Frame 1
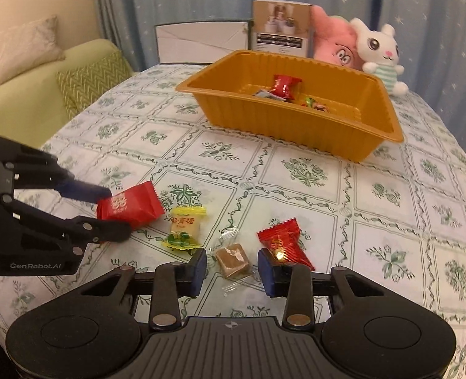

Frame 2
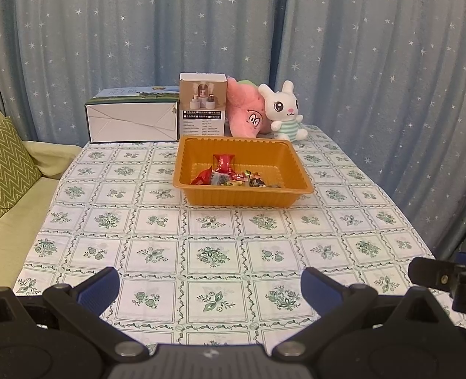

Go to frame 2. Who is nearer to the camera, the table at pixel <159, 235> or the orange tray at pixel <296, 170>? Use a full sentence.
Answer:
Of the table at pixel <159, 235> and the orange tray at pixel <296, 170>, the shallower in depth is the table.
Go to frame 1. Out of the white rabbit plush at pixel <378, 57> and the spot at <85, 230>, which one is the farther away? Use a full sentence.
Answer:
Of the white rabbit plush at pixel <378, 57> and the spot at <85, 230>, the one with the larger depth is the white rabbit plush at pixel <378, 57>.
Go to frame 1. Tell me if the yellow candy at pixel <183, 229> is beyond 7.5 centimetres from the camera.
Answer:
Yes
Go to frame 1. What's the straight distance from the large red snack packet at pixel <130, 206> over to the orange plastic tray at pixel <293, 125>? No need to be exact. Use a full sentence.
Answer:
Measured point to point, the large red snack packet at pixel <130, 206> and the orange plastic tray at pixel <293, 125> are 19 centimetres apart.
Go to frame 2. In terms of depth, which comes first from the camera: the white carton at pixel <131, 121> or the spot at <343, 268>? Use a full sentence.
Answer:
Out of the white carton at pixel <131, 121> and the spot at <343, 268>, closest to the camera is the spot at <343, 268>.
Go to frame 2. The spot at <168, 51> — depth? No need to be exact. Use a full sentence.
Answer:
The camera is separated from the spot at <168, 51> by 98 centimetres.
